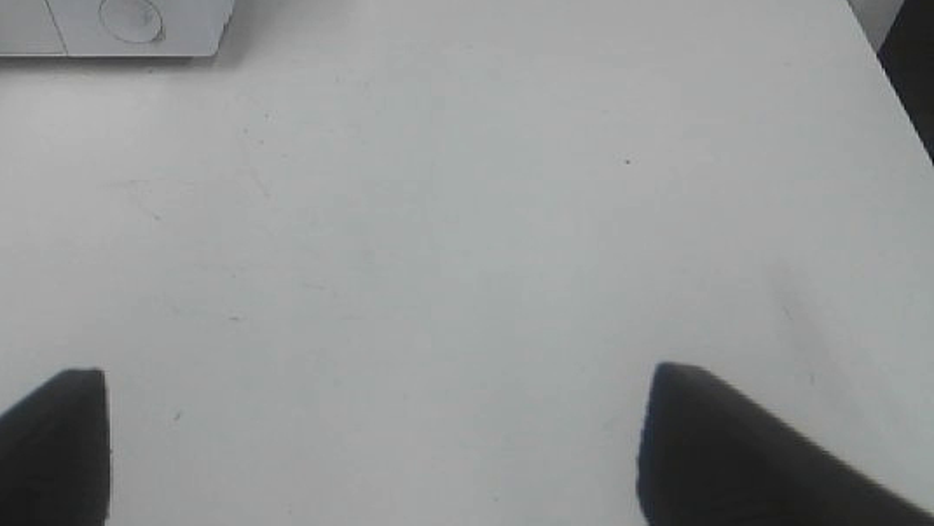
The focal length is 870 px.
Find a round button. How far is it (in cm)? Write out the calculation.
Pixel: (128, 16)
Edge pixels: (102, 18), (161, 18)
Span in the image = 161 - 102 = 59 px
Physical span: about 3.5 cm
Distance = focal length * physical span / span in the image = 870 * 3.5 / 59 = 51.6 cm
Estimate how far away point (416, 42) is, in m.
0.56
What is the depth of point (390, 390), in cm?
39.3
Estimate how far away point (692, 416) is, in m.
0.10
